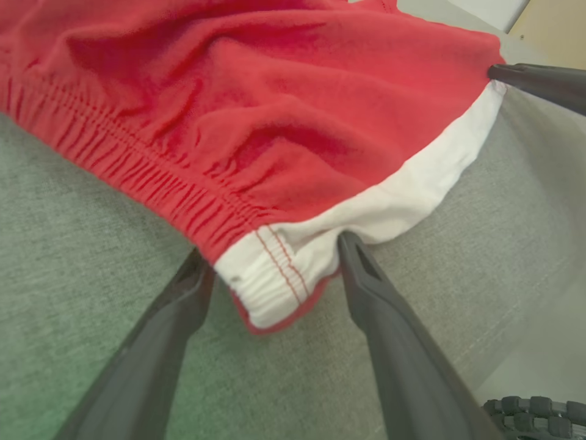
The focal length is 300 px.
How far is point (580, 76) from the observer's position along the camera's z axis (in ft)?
0.653

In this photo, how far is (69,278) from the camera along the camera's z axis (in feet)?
0.284

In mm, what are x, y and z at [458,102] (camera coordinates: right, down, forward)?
(114, -81, 209)

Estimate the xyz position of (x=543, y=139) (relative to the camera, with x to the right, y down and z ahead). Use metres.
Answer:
(0.209, -0.068, 0.251)

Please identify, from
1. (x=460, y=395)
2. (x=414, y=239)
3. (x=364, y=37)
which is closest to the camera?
(x=460, y=395)

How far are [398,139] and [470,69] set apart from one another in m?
0.115

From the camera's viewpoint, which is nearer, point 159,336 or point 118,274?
point 159,336

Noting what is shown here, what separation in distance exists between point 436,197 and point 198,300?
139mm

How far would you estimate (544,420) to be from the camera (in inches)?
12.52

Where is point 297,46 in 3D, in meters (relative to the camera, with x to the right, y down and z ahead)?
(0.003, -0.097, 0.168)

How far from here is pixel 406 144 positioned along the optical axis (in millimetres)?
170

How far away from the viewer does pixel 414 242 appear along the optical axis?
0.154 meters

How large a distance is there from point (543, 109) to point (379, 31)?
199mm

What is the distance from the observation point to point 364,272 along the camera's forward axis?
0.288ft

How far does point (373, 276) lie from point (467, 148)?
0.153 metres

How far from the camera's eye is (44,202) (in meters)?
0.093

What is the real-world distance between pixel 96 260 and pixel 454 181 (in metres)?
0.185

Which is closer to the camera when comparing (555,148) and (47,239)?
(47,239)

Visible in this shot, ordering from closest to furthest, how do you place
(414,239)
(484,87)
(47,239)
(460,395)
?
(460,395) → (47,239) → (414,239) → (484,87)

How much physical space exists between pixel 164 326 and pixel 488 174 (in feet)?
0.712

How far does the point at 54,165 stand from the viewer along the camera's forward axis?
9.9cm

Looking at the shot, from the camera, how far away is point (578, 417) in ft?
1.007

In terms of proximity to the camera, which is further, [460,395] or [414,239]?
[414,239]
